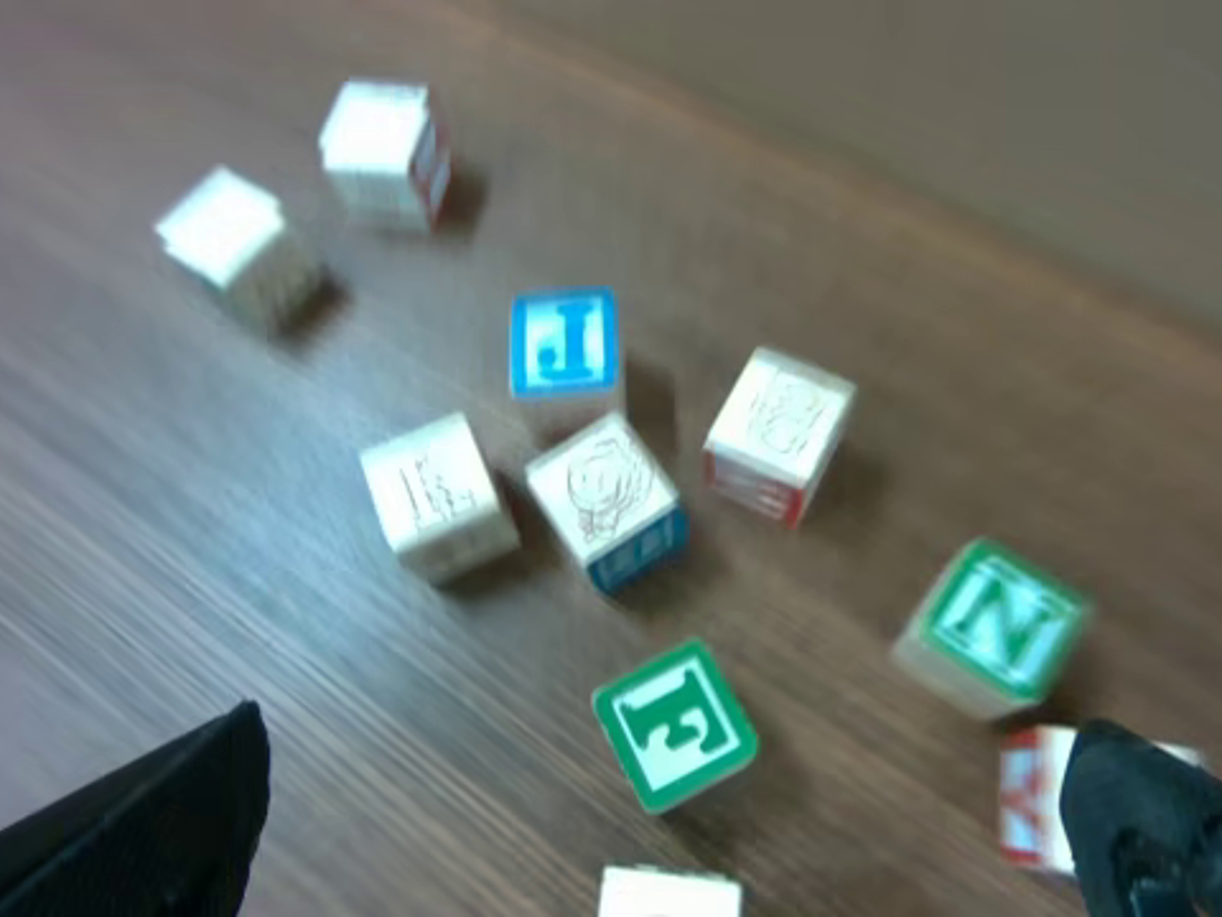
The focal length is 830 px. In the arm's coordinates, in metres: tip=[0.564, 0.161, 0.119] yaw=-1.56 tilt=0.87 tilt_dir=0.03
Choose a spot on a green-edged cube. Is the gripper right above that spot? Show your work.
Green-edged cube: pixel (678, 727)
Where the gripper would land: (673, 803)
Offset right in the image: about 0.001 m
Offset up in the image: about 0.017 m
Image right, in the arm's axes = (cos(yaw), sin(yaw)) = (cos(-1.56), sin(-1.56)) = (0.011, -1.000)
Image up, in the arm's axes = (-sin(yaw), cos(yaw)) = (1.000, 0.011)
Move = offset right * image right + offset up * image up = 0.001 * (0.011, -1.000) + 0.017 * (1.000, 0.011) = (0.017, -0.001) m
New position = tip + move = (0.564, 0.161) + (0.017, -0.001) = (0.581, 0.160) m
Distance to move = sqrt(0.017^2 + (-0.001)^2) = 0.017 m
Lined up (within 0.02 m)? 0.017 < 0.02, so yes
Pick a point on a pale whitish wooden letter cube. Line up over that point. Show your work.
Pale whitish wooden letter cube: pixel (446, 523)
Where the gripper would land: (673, 803)
Offset right in the image: about -0.059 m
Offset up in the image: about 0.068 m
Image right, in the arm's axes = (cos(yaw), sin(yaw)) = (cos(-1.56), sin(-1.56)) = (0.011, -1.000)
Image up, in the arm's axes = (-sin(yaw), cos(yaw)) = (1.000, 0.011)
Move = offset right * image right + offset up * image up = -0.059 * (0.011, -1.000) + 0.068 * (1.000, 0.011) = (0.067, 0.060) m
New position = tip + move = (0.564, 0.161) + (0.067, 0.060) = (0.631, 0.221) m
Distance to move = sqrt(0.067^2 + 0.060^2) = 0.090 m
Lined up before moving (within 0.02 m)? 0.090 >= 0.02, so no
